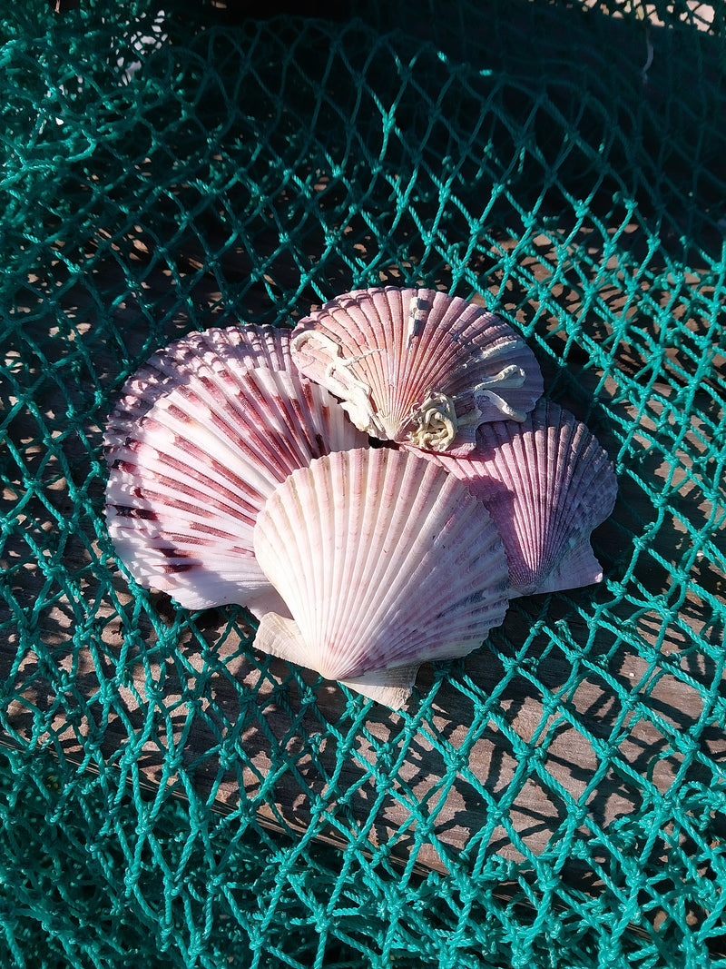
[INFO] Euclidean the scallop shell at x=212, y=460–the shell ear at x=299, y=653 (cm): 5.6
[INFO] longest extent of the shell ear at x=299, y=653 (cm): 4.2
[INFO] the scallop shell at x=212, y=460 real-world length (cm): 7.6
